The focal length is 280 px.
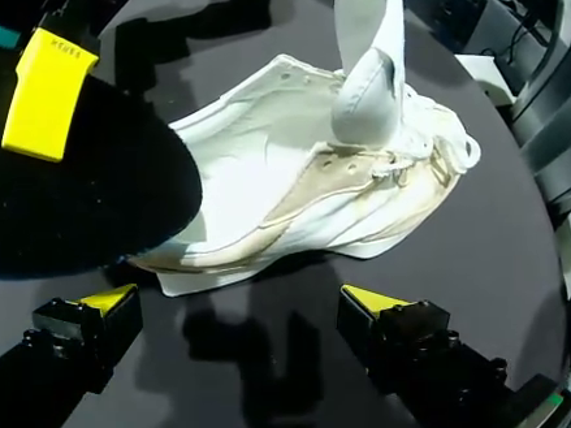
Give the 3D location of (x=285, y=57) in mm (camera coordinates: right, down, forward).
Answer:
(2, -74, 116)

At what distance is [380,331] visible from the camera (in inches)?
3.11

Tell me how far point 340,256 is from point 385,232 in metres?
0.04

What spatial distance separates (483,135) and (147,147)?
0.35m

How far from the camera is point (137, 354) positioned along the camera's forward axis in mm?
171

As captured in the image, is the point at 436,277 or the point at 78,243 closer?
the point at 78,243

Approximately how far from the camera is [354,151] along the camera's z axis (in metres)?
0.12

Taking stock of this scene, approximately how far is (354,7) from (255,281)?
0.596 ft

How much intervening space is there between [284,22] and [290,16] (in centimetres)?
2.2

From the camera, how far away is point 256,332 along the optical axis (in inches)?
7.34

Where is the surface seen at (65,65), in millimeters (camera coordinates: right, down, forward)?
(-66, -45, 55)

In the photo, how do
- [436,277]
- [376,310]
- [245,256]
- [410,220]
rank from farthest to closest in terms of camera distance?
[436,277] > [410,220] > [245,256] > [376,310]

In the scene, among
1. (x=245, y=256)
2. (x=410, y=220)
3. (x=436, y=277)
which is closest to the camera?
(x=245, y=256)

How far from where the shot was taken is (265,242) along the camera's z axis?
0.417 feet

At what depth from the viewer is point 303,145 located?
18.3cm

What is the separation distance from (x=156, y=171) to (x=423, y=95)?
303 millimetres

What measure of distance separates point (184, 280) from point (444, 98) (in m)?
0.34

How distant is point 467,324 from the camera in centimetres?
19.3

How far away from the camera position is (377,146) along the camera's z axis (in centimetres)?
12.3

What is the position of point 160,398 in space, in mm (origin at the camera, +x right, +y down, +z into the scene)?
(-89, 146, 161)

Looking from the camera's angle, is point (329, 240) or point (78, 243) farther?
point (329, 240)

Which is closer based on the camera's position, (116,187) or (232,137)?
(116,187)

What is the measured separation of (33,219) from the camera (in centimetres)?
4.9
